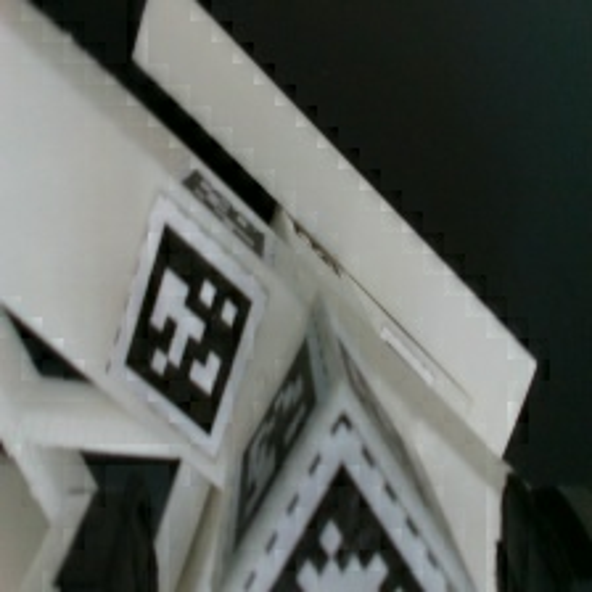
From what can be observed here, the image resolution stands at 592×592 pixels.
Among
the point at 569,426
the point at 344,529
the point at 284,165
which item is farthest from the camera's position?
the point at 569,426

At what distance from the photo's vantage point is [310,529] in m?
0.065

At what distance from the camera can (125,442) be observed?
0.100 metres

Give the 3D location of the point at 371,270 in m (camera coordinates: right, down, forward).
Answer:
(0.028, -0.005, 0.166)

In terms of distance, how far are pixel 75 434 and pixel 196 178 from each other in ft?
0.146

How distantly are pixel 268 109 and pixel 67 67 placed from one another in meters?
0.079

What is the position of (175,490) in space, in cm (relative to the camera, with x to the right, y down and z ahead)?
(-3.1, 2.8, 10.3)

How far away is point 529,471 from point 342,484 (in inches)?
7.42

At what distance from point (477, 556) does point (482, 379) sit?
0.245 feet

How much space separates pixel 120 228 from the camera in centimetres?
8.6

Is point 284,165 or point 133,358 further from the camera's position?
point 284,165

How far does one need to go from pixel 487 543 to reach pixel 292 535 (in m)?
0.068

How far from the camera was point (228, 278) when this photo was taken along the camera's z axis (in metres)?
0.089

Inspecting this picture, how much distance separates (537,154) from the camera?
0.191 m

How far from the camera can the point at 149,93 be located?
16.9 cm

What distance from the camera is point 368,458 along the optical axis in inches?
2.49

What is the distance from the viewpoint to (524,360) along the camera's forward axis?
17.4 centimetres

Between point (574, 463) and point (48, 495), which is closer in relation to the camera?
point (48, 495)

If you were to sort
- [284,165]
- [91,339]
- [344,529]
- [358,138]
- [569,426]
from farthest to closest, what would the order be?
[569,426] > [358,138] > [284,165] > [91,339] > [344,529]

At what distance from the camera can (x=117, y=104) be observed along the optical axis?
95mm

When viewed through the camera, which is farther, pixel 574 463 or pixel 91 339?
pixel 574 463

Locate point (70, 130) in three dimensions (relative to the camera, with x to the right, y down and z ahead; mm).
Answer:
(-45, -18, 82)

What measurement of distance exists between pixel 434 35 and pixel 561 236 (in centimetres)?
8.2
